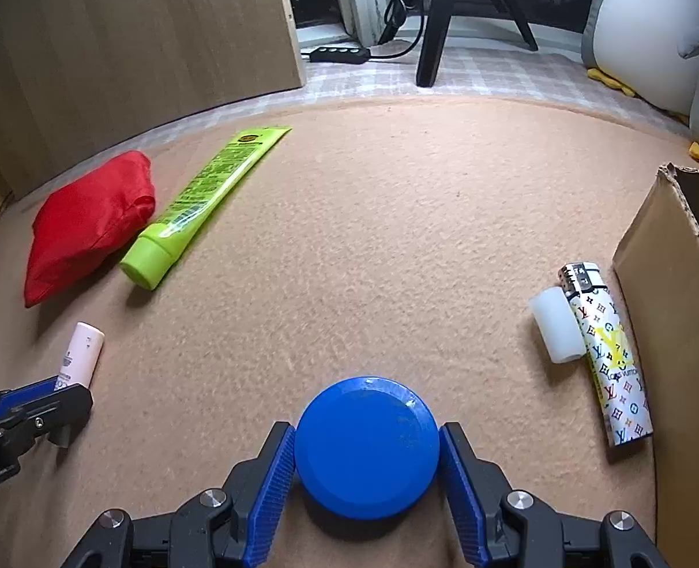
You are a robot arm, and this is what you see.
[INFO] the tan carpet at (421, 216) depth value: 18.3 centimeters
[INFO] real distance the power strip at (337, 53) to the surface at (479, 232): 28.9 centimeters
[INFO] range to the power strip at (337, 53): 33.1 centimeters
